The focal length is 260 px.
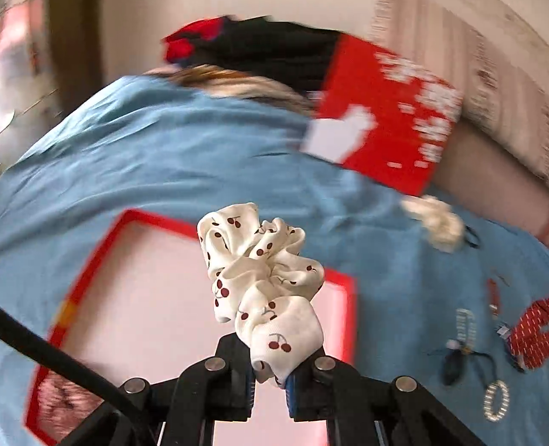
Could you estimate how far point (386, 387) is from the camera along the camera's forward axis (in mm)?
62

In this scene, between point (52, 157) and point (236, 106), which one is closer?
point (52, 157)

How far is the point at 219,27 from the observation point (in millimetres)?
549

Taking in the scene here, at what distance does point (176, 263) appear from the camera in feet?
0.84

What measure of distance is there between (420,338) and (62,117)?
3.662 ft

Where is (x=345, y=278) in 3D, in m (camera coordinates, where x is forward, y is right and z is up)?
(0.267, 0.076, -0.058)

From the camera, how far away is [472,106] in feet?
1.22

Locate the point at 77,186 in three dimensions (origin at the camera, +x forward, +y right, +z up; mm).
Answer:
(301, -286, 60)

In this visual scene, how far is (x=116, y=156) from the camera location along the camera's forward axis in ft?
1.17

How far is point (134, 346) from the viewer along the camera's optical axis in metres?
0.19

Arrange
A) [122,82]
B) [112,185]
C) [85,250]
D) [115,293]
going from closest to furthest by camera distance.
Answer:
[115,293]
[85,250]
[112,185]
[122,82]

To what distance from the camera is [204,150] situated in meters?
0.40

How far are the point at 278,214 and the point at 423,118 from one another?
31.3cm

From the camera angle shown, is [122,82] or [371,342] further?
[122,82]

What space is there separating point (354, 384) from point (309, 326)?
1.00 inches

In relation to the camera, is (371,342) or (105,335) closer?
(105,335)

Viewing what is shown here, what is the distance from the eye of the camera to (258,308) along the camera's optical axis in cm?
8.9

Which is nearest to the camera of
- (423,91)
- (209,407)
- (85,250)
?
(209,407)

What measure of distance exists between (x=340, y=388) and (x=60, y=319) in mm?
240

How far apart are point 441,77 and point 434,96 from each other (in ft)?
0.22

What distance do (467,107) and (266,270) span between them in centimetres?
54.1

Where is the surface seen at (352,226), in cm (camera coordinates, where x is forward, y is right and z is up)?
(36.2, 11.2, -0.4)

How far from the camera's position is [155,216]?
0.881 feet
